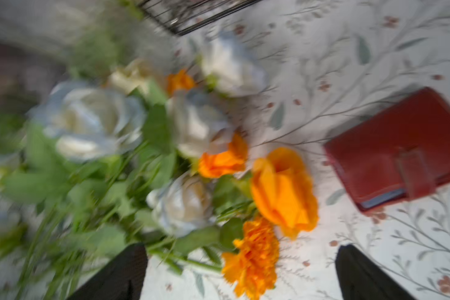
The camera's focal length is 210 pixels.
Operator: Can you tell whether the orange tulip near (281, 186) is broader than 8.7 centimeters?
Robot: No
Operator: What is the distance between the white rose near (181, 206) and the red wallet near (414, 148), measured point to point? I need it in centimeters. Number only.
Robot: 22.2
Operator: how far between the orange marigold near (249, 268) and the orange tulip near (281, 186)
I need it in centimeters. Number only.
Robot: 8.5
